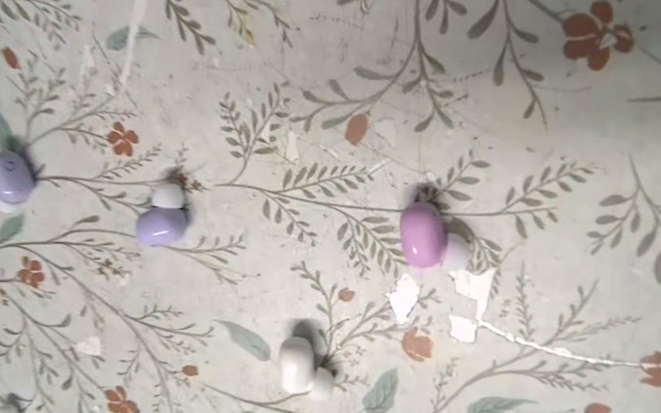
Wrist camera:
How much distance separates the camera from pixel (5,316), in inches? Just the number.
10.8
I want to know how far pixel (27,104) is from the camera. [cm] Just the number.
23.8
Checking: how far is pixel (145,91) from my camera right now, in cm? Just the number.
21.7
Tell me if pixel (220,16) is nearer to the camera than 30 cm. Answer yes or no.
Yes
